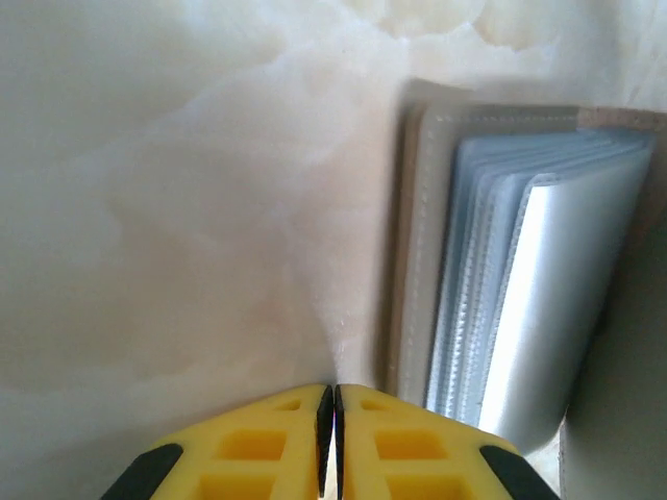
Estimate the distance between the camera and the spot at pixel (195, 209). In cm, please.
6.2 cm
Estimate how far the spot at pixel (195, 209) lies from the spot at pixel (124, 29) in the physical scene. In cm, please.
2.5 cm
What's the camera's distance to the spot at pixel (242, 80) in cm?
6.0 cm
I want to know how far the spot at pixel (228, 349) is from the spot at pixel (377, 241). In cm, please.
3.6 cm
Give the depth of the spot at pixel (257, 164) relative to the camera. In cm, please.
6.5 cm
